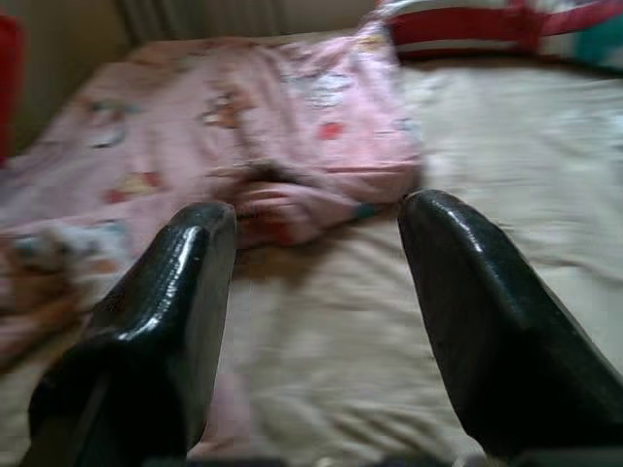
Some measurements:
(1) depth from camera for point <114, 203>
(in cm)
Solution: 65.9 cm
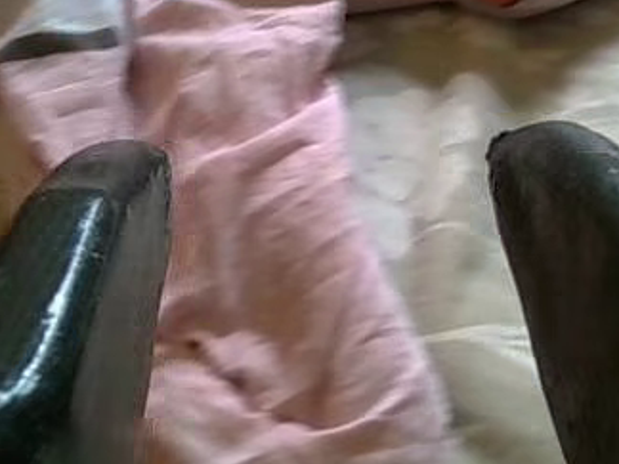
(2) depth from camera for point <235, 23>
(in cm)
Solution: 32.4 cm
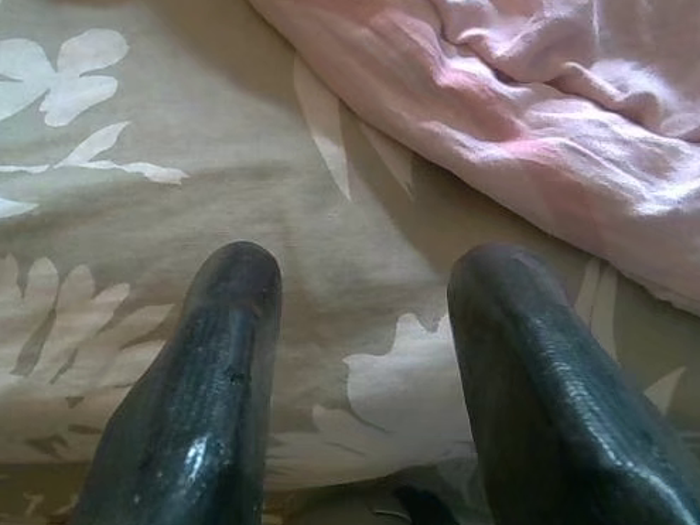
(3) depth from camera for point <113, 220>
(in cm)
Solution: 15.8 cm
